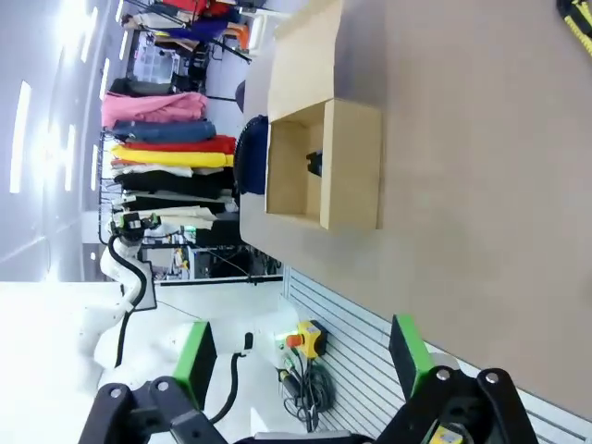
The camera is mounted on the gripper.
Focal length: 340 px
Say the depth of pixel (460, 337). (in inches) 13.3 inches.
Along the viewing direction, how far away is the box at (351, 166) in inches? 17.6 inches.
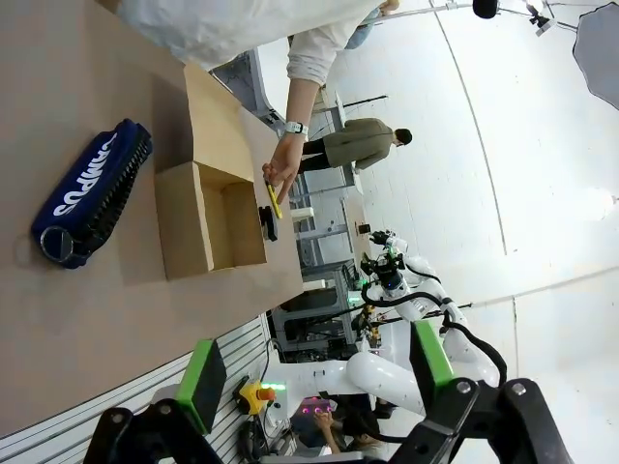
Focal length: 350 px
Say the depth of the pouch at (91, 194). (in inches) 12.7 inches.
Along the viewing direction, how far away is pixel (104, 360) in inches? 14.9 inches.
